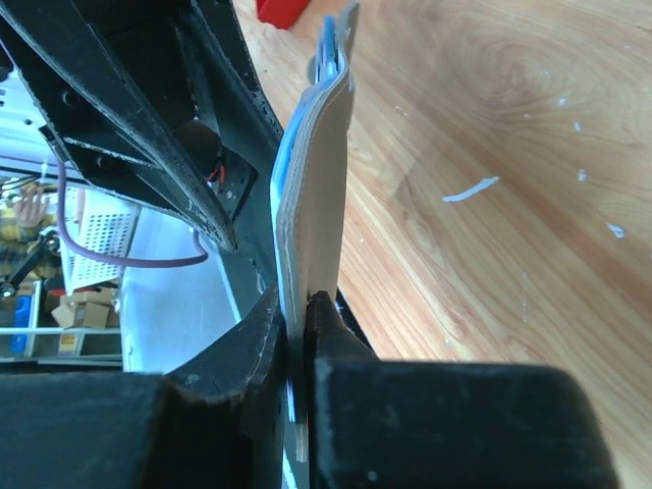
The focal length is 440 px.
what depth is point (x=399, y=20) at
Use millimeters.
Somewhere near 281 mm.

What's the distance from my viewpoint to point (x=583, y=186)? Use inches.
The depth is 7.0 in.

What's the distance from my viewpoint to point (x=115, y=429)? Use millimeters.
Somewhere near 31 mm.

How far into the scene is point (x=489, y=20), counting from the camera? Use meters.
Around 0.223 m.

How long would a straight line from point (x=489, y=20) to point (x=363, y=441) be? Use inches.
Just about 9.6 in.

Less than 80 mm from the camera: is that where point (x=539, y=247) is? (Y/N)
N

